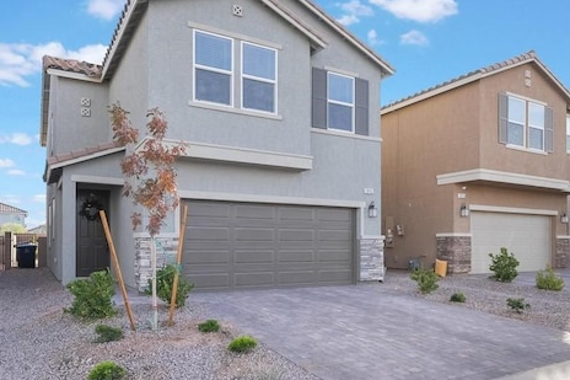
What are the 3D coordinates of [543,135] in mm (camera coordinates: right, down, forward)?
(9373, -1954, 18549)

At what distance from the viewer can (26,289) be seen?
13.7 m

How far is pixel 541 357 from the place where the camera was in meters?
7.25

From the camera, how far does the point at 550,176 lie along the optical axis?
18562 millimetres

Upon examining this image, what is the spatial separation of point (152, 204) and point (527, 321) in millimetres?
7195

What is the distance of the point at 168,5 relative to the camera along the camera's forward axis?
37.1 feet

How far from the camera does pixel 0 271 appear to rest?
21.6 metres

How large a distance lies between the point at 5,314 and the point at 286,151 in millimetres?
7086

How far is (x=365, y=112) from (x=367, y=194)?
7.79 feet

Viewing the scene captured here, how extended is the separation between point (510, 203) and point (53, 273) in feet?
53.6

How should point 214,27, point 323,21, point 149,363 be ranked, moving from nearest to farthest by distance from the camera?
point 149,363
point 214,27
point 323,21

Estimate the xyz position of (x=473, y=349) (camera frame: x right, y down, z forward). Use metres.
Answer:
(2.79, 2.36, 7.47)

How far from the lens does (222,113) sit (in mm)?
11829

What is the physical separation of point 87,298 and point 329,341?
13.3 feet

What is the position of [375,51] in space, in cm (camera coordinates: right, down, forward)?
(259, -399, 1473)

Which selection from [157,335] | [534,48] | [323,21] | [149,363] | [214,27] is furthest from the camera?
[534,48]

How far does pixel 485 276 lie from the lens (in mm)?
16813

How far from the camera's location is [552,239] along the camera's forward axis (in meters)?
19.8

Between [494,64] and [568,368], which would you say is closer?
[568,368]

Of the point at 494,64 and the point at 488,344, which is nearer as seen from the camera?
the point at 488,344

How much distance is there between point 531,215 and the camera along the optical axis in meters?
19.3

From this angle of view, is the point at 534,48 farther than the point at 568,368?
Yes

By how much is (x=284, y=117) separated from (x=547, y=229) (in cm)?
1295
